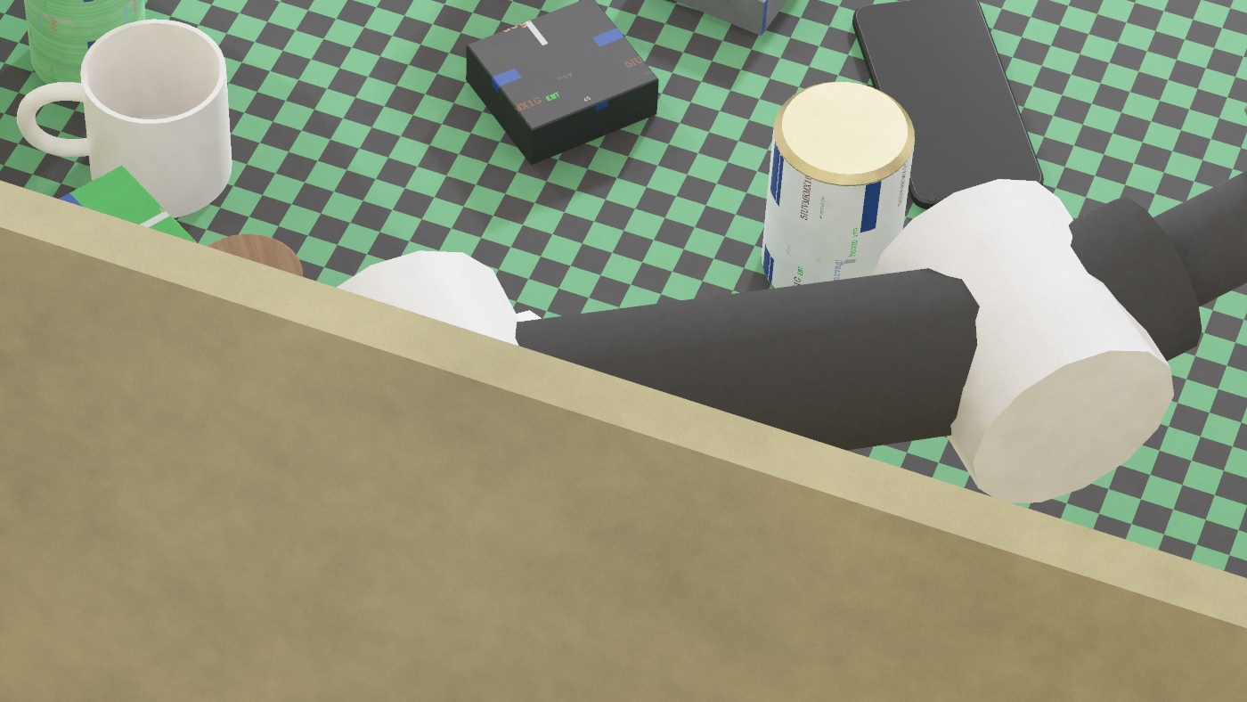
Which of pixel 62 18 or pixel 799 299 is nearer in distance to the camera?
pixel 799 299

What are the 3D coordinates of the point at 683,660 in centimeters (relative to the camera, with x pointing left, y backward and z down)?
(-2.2, -142.4, 11.3)

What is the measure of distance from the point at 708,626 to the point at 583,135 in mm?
800

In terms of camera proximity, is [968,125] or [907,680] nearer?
[907,680]

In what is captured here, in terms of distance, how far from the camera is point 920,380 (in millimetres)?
1654

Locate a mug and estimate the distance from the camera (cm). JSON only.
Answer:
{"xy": [148, 112], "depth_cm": 217.2}

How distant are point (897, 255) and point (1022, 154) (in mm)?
487

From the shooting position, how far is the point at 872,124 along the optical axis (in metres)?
2.043

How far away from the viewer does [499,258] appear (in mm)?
2121

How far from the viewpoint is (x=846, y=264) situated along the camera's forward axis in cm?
206.9

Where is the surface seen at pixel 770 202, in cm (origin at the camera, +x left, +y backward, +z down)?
(-7.8, -207.4, -7.9)

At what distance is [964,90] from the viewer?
2203 mm

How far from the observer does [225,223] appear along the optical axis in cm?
213.0

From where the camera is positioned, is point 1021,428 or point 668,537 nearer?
point 668,537

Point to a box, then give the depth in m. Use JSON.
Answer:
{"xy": [561, 80], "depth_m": 2.167}

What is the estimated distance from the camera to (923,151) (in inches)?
85.48

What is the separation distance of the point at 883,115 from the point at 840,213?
5.8cm

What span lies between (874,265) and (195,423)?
28.12 inches

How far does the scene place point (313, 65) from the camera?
2209mm
